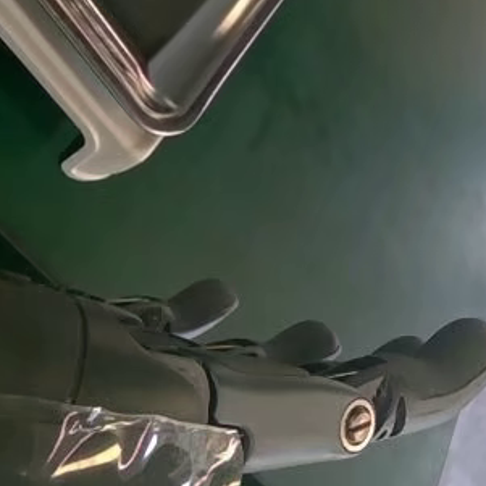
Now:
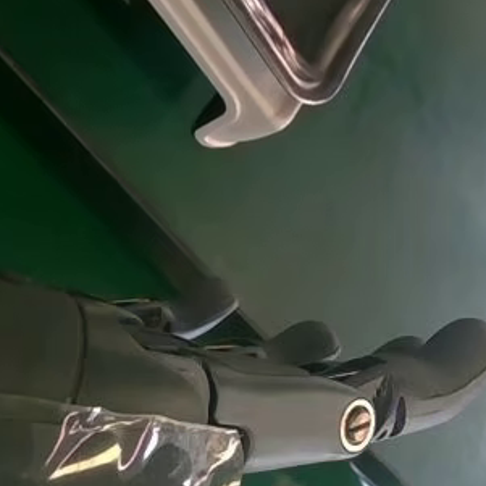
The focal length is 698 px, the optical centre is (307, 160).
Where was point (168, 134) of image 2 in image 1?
[39, 166]
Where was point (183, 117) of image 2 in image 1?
[53, 149]
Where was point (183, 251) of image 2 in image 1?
[57, 284]
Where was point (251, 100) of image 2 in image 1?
[107, 132]
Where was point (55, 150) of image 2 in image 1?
out of view
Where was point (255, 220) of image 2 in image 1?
[140, 254]
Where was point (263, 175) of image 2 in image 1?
[150, 208]
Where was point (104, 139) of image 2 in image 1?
out of view
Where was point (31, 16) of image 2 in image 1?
out of view
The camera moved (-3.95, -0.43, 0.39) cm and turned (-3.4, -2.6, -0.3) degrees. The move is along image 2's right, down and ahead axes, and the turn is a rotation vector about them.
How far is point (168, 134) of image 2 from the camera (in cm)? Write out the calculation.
In image 1: (39, 166)
Lens distortion: small
Without the rotation = (39, 166) rotated by (3.4, 2.6, 0.3) degrees = (75, 123)
Disparity in x = 75 - 168 = -93 px
Pixels from centre = 75 - 307 = -232 px
Depth = (focal length · move right - pixels from centre · move ahead) / disparity = (698 · (-3.95) - (-232) · 0.39) / (-93) = (-2757.1 - (-90.48)) / (-93) = -2666.62 / (-93) = 28.7 cm
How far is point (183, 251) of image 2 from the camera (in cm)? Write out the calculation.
In image 1: (57, 284)
Lens distortion: small
Without the rotation = (57, 284) rotated by (3.4, 2.6, 0.3) degrees = (94, 239)
Disparity in x = 94 - 183 = -89 px
Pixels from centre = 94 - 307 = -213 px
Depth = (focal length · move right - pixels from centre · move ahead) / disparity = (698 · (-3.95) - (-213) · 0.39) / (-89) = (-2757.1 - (-83.07)) / (-89) = -2674.03 / (-89) = 30.0 cm
